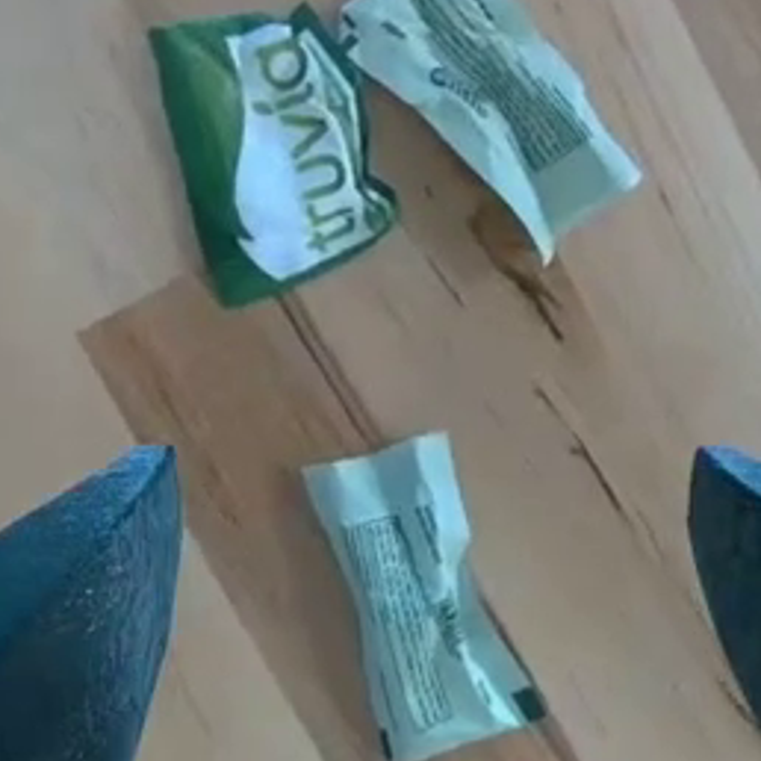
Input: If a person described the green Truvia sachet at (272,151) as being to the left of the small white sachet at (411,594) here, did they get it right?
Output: yes
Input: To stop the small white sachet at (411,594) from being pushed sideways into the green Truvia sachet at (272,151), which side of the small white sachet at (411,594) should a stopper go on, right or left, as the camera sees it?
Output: left
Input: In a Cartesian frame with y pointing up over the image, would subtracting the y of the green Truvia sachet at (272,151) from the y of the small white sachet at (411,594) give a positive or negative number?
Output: negative
